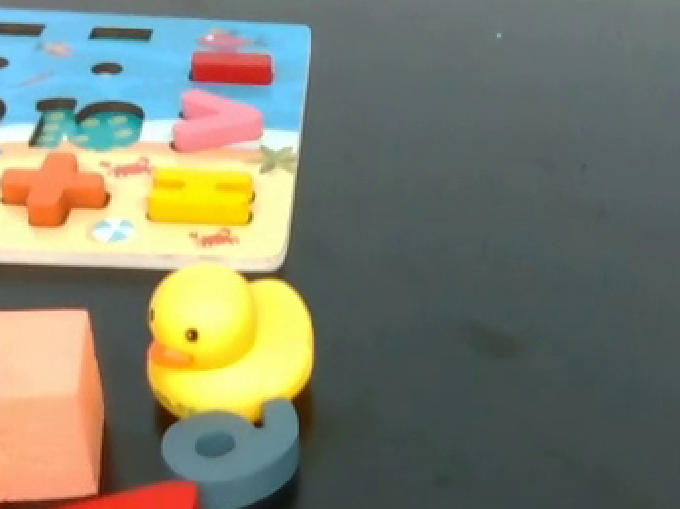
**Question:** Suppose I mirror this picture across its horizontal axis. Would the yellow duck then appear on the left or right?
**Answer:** Left.

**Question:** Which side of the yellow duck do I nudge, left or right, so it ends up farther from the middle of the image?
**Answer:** Right.

